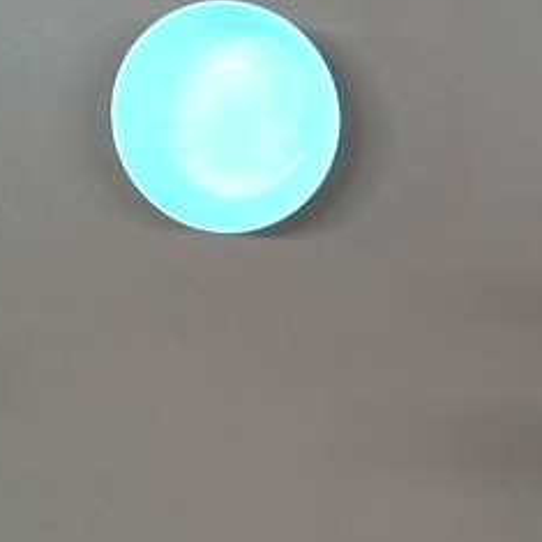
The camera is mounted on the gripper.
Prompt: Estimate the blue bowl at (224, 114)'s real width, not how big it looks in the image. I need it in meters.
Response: About 0.12 m across.

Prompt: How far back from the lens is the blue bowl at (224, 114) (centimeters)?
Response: 50 cm or so.

